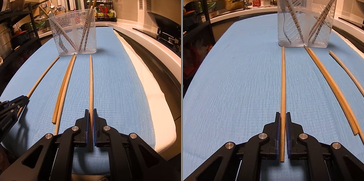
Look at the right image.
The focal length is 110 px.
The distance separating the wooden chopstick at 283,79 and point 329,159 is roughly 14 centimeters.
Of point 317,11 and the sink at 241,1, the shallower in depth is point 317,11.
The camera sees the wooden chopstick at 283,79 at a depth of 18 centimeters.
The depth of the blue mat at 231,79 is 19 centimeters.
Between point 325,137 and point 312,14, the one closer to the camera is point 325,137.
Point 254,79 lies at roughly 18 centimeters from the camera.
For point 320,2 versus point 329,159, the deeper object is point 320,2.
